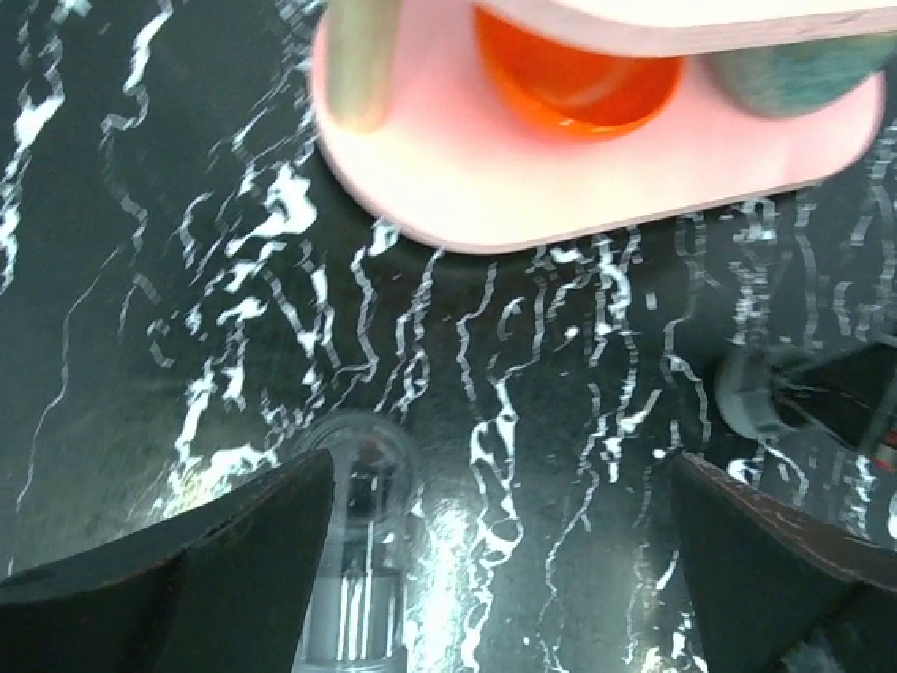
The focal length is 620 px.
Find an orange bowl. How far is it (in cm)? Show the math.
Position in the image: (580, 93)
Edges: (482, 60), (664, 106)
Apparent span = sqrt((664 - 482)^2 + (106 - 60)^2) = 188 px
Real span ≈ 9.5 cm
Depth = focal length * real span / apparent span = 620 * 9.5 / 188 = 31.3 cm
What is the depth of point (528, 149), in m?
0.347
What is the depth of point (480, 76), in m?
0.344
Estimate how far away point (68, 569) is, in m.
0.077
